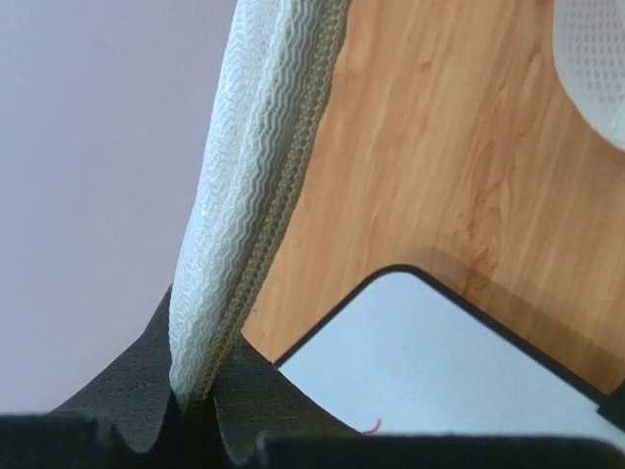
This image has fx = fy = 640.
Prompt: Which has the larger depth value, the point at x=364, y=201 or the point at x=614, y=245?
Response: The point at x=364, y=201.

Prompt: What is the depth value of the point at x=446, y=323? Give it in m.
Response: 0.344 metres.

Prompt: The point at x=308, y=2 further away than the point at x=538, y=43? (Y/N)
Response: N.

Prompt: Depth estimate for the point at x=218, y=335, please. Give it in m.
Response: 0.087 metres.

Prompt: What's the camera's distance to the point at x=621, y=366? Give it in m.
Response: 0.310 metres.

